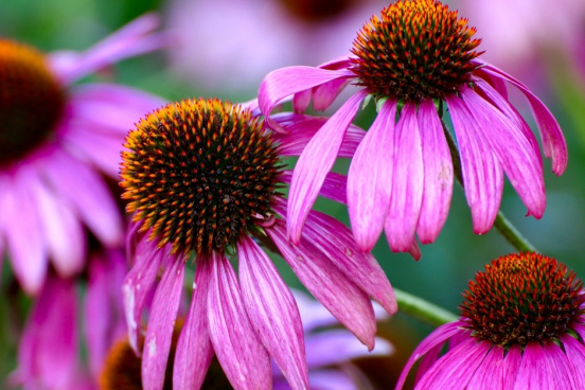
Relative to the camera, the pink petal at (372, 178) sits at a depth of 10.6in.
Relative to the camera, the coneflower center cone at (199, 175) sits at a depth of 12.4in.
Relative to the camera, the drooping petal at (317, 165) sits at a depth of 10.8in.
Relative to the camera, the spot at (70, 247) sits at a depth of 16.6in.
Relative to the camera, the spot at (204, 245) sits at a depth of 12.3in.
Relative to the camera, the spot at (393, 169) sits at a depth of 10.7in.
